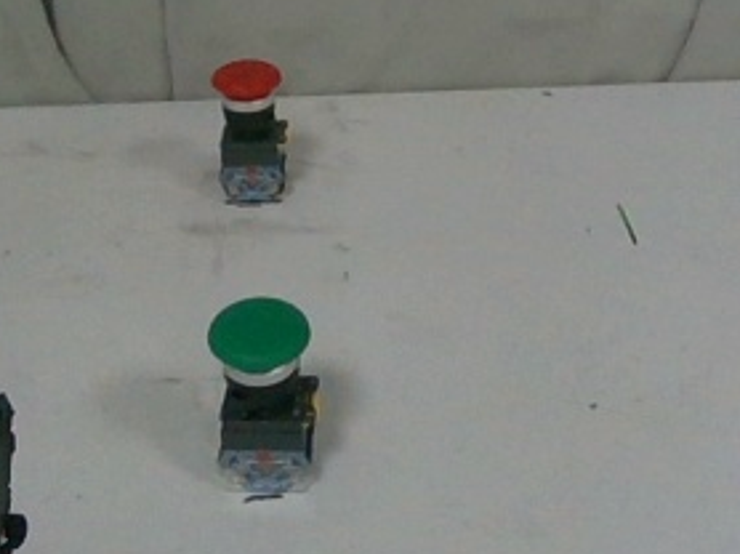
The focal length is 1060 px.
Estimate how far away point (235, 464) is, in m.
0.417
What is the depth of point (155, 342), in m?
0.509
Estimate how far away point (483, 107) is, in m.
0.695
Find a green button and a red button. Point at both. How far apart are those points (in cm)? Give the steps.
Green button: pixel (259, 336), depth ~ 40.0 cm
Red button: pixel (248, 78), depth ~ 57.9 cm
Gap in the image plane ~ 11.2 cm
Depth gap = 57.9 - 40.0 = 17.9 cm
Total distance = sqrt(gap in the image plane**2 + depth gap**2) = sqrt(11.2**2 + 17.9**2) = 21.1 cm
